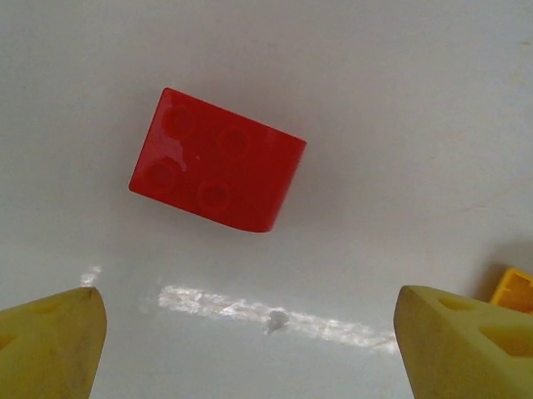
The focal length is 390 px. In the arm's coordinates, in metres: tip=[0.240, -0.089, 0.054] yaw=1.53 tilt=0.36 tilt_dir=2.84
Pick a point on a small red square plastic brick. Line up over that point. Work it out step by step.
Small red square plastic brick: at (213, 163)
Spot straight below the gripper: (237, 252)
Offset right in the image ≈ -0.007 m
Offset up in the image ≈ 0.033 m
Image right, in the arm's axes = (cos(yaw), sin(yaw)) = (cos(1.53), sin(1.53)) = (0.041, 0.999)
Image up, in the arm's axes = (-sin(yaw), cos(yaw)) = (-0.999, 0.041)
Move = offset right * image right + offset up * image up = -0.007 * (0.041, 0.999) + 0.033 * (-0.999, 0.041) = (-0.033, -0.006) m
New position = tip + move = (0.240, -0.089) + (-0.033, -0.006) = (0.207, -0.095) m
Length of the move = sqrt((-0.033)^2 + (-0.006)^2) = 0.034 m
Lined up before the move (within 0.02 m)? 0.034 >= 0.02, so no
